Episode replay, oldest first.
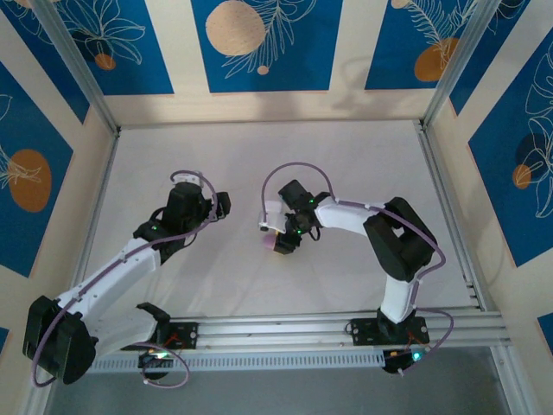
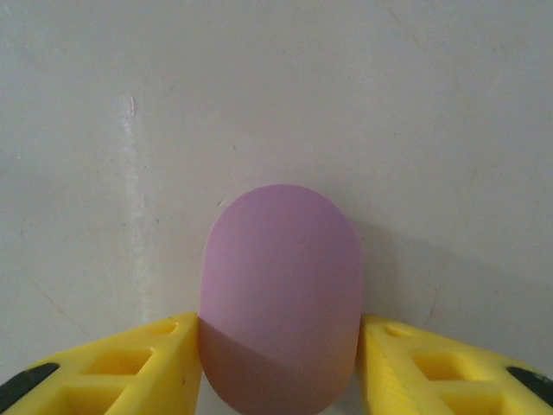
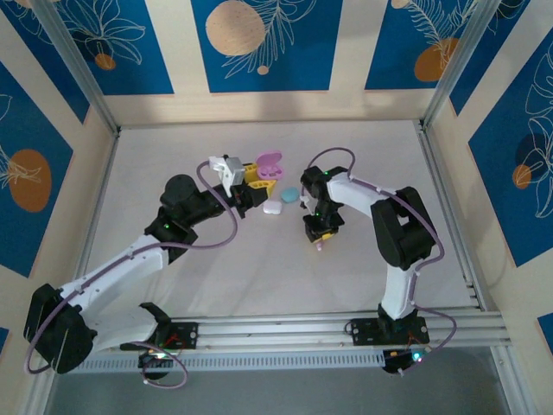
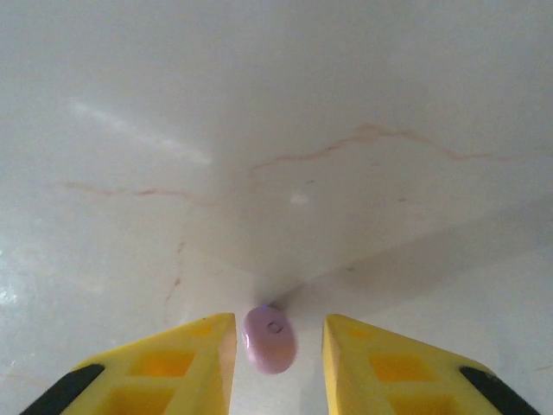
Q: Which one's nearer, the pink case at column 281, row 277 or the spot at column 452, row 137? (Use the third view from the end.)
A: pink case at column 281, row 277
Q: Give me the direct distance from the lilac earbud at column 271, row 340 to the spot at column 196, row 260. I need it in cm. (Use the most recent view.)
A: 3.4
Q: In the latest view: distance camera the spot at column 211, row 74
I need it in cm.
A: 7.2
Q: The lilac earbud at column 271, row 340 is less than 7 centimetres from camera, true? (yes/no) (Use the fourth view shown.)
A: No
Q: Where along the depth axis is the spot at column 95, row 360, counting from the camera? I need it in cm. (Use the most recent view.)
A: 6.5
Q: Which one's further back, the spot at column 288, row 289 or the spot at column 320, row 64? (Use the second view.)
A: spot at column 320, row 64
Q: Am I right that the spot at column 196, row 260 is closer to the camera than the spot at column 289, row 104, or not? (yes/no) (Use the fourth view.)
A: No
